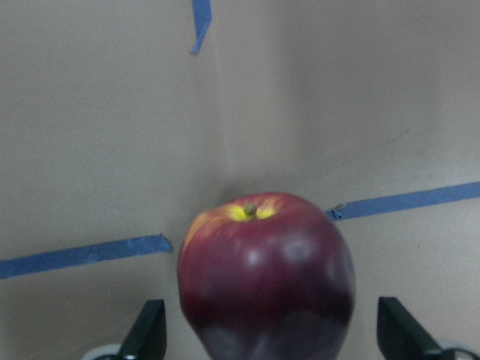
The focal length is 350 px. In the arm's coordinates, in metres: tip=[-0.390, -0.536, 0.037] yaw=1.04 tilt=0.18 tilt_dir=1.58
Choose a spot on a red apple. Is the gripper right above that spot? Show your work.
Red apple: at (265, 269)
Spot straight below the gripper: (269, 306)
Gap right in the picture ~ -0.002 m
Gap up in the picture ~ 0.019 m
Picture right, in the arm's axes = (cos(yaw), sin(yaw)) = (cos(1.04), sin(1.04)) = (0.506, 0.862)
Picture up, in the arm's axes = (-sin(yaw), cos(yaw)) = (-0.862, 0.506)
Move = gap right * picture right + gap up * picture up = -0.002 * (0.506, 0.862) + 0.019 * (-0.862, 0.506) = (-0.017, 0.008) m
Goal = tip + move = (-0.390, -0.536) + (-0.017, 0.008) = (-0.407, -0.528) m
Distance to move = sqrt((-0.017)**2 + 0.008**2) = 0.019 m
Lined up (within 0.02 m)? 0.019 < 0.02, so yes
